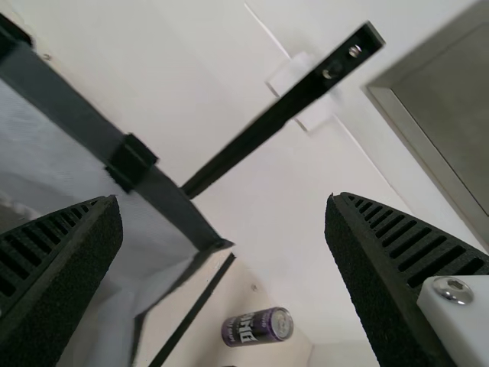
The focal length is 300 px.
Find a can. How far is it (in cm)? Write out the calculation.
Location: (257, 326)
Edges: (254, 312), (260, 343)
Apparent span = √((260 − 254)² + (343 − 312)²) = 32 px
Real span ≈ 5.5 cm
Distance = focal length × real span / apparent span = 300 × 5.5 / 32 = 51.6 cm
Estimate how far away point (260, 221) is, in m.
0.629
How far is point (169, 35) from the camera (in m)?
0.506
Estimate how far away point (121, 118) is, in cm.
66.2
